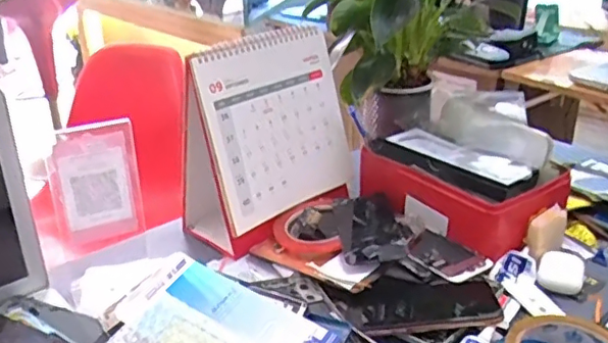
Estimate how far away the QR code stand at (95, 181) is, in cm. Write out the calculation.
Opposite edges: (86, 124), (105, 239)
Physical size ≈ 11.4 cm
Apparent size = sqrt((105 - 86)^2 + (239 - 124)^2) = 117 px
Focal length ≈ 610 px
Distance = focal length * physical size / apparent size = 610 * 11.4 / 117 = 59.4 cm
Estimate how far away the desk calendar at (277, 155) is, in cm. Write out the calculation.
Opposite edges: (244, 36), (242, 255)
Physical size ≈ 26.5 cm
Apparent size = sqrt((244 - 242)^2 + (255 - 36)^2) = 219 px
Distance = focal length * physical size / apparent size = 610 * 26.5 / 219 = 73.8 cm
